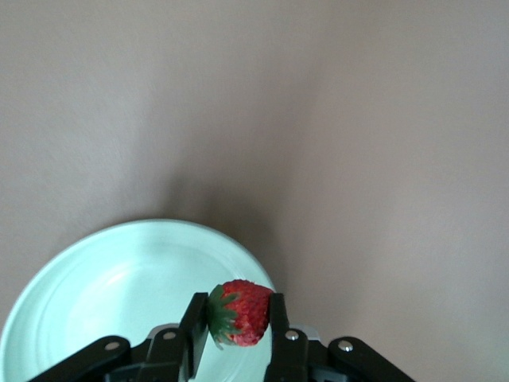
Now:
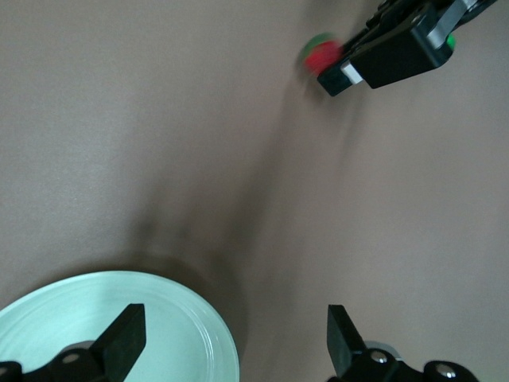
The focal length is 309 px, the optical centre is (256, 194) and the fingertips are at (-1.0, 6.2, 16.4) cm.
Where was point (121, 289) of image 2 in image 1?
[159, 241]
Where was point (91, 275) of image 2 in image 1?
[132, 227]
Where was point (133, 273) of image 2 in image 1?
[171, 224]
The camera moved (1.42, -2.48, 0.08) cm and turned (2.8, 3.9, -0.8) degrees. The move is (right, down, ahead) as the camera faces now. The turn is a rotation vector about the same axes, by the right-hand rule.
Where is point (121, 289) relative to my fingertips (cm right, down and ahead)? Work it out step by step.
In image 1: (159, 241)
Lens distortion: small
With the camera's turn undone = (159, 241) rotated by (-2.8, -3.9, 0.8) degrees = (134, 256)
Parallax in y = 256 - 289 = -33 px
Pixels from centre = 256 - 194 = 62 px
Depth = (focal length * move down - pixels from centre * move ahead) / parallax = (309 * (-2.48) - 62 * 0.08) / (-33) = (-766.32 - 4.96) / (-33) = -771.28 / (-33) = 23.4 cm
Right of the camera: about -10.4 cm
Down from the camera: about 7.2 cm
Offset = (right, down, depth) - fingertips = (-10.4, 7.2, 23.4) - (-1.0, 6.2, 16.4) = (-9.4, 1.0, 7.0) cm
Between the fingers? no
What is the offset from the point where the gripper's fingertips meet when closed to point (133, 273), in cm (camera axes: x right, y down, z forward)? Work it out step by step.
In image 1: (171, 224)
Lens distortion: small
With the camera's turn undone = (171, 224) rotated by (-2.8, -3.9, 0.8) degrees = (147, 239)
Parallax in y = 239 - 273 = -34 px
Pixels from centre = 239 - 194 = 45 px
Depth = (focal length * move down - pixels from centre * move ahead) / parallax = (309 * (-2.48) - 45 * 0.08) / (-34) = (-766.32 - 3.6) / (-34) = -769.92 / (-34) = 22.6 cm
Right of the camera = (x - centre x) * depth / focal length = (133 - 256) * 22.6 / 309 = -9.0 cm
Down from the camera = (y - centre y) * depth / focal length = (273 - 194) * 22.6 / 309 = 5.8 cm
Offset = (right, down, depth) - fingertips = (-9.0, 5.8, 22.6) - (-1.0, 6.2, 16.4) = (-8.0, -0.4, 6.2) cm
Between the fingers? no
